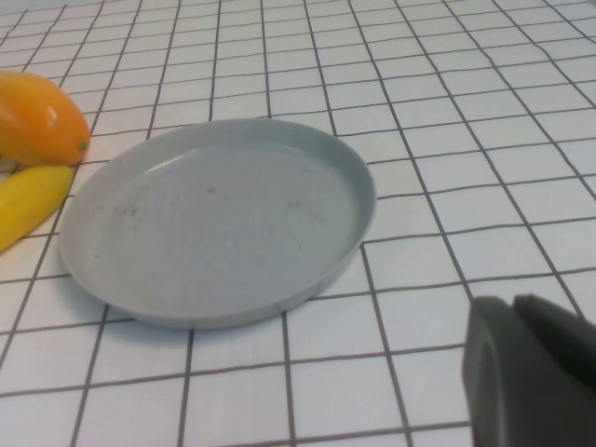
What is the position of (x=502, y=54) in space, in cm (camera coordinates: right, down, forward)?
(17.9, -15.8, 49.6)

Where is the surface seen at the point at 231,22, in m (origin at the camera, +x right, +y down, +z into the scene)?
(-0.068, -0.223, 0.596)

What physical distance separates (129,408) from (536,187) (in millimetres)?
273

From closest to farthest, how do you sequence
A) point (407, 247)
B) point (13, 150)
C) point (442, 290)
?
point (442, 290) → point (407, 247) → point (13, 150)

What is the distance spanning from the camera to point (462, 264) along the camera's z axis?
1.042 ft

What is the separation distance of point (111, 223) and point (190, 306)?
9.7 cm

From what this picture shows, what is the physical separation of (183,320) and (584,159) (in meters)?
0.281

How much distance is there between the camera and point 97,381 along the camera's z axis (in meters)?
0.281

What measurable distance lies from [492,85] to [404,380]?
291 millimetres

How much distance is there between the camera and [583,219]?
0.337 metres

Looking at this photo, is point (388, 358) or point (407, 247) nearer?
point (388, 358)

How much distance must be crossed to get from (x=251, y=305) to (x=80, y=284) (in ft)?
0.308

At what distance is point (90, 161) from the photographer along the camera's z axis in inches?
16.75

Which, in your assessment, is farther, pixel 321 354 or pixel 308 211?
pixel 308 211

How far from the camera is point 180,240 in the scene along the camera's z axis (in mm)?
348

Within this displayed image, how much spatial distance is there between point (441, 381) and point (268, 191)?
172mm

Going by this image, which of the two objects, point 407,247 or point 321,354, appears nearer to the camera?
point 321,354

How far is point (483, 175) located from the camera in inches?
14.76

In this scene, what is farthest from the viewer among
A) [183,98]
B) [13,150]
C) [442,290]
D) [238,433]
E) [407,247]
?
[183,98]

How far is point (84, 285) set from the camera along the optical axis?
310mm

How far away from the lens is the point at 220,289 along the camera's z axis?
31.5cm

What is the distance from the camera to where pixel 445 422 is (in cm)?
24.9

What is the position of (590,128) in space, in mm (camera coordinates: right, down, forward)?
(209, -76, 404)
